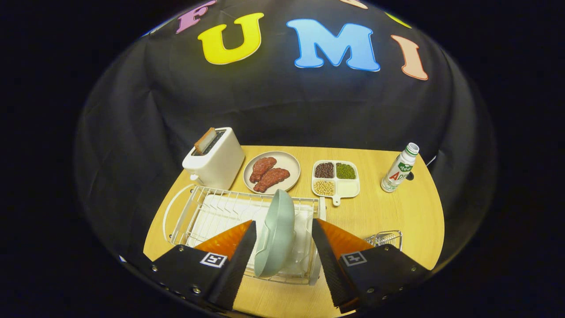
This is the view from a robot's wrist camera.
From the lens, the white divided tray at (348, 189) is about 16.1 inches away.
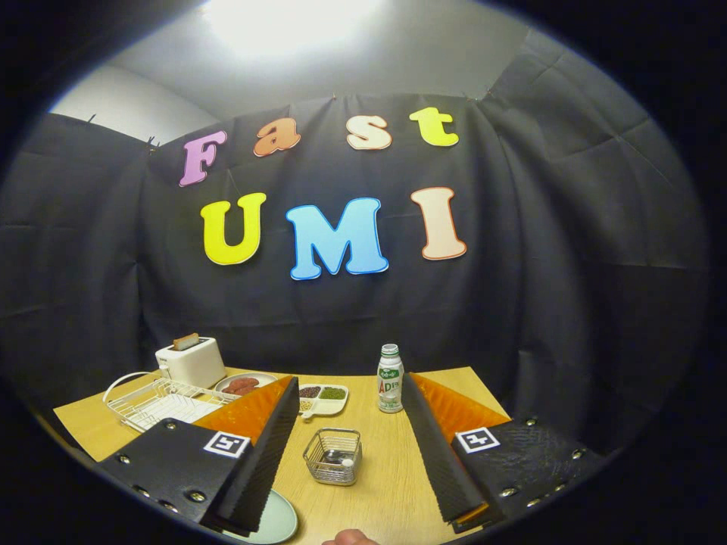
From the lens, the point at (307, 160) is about 34.0 inches away.
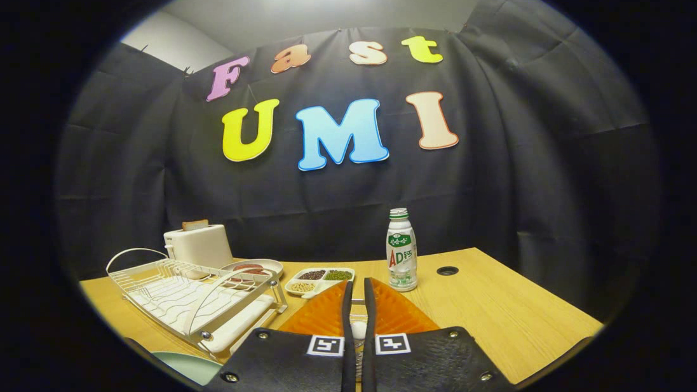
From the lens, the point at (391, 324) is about 3.1 inches away.
